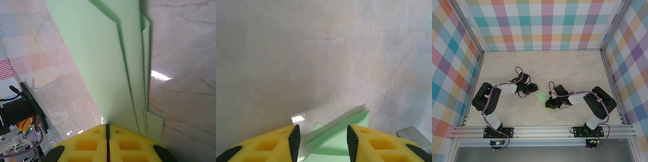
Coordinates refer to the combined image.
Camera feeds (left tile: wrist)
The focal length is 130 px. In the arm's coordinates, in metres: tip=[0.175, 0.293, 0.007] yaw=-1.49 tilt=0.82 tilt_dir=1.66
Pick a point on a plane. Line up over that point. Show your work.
Plane: pixel (101, 60)
Where the gripper would land: (111, 129)
Gap right in the picture: about -0.007 m
Gap up in the picture: about 0.050 m
Picture right, in the arm's axes = (cos(yaw), sin(yaw)) = (cos(-1.49), sin(-1.49)) = (0.081, -0.997)
Picture up, in the arm's axes = (-sin(yaw), cos(yaw)) = (0.997, 0.081)
Move = gap right * picture right + gap up * picture up = -0.007 * (0.081, -0.997) + 0.050 * (0.997, 0.081) = (0.049, 0.011) m
New position = tip + move = (0.175, 0.293) + (0.049, 0.011) = (0.224, 0.304) m
Distance to move = sqrt(0.049^2 + 0.011^2) = 0.050 m
Lined up already (within 0.02 m)? 0.050 >= 0.02, so no
